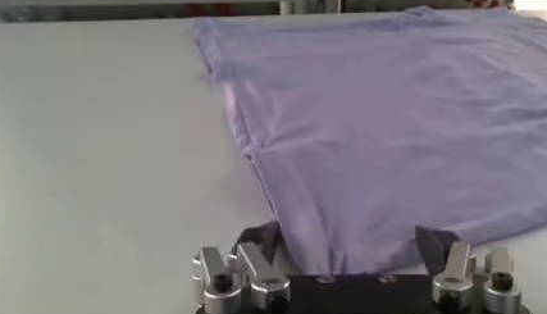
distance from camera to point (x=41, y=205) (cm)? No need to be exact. Approximately 26 cm.
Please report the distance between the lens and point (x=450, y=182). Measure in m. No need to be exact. Approximately 0.27 m.
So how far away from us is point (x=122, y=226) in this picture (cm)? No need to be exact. It's about 24 cm away.
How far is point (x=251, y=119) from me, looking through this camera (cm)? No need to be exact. It's about 34 cm away.
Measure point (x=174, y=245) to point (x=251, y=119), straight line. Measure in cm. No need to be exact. Estimated: 13 cm.
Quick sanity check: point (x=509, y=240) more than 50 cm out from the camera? no
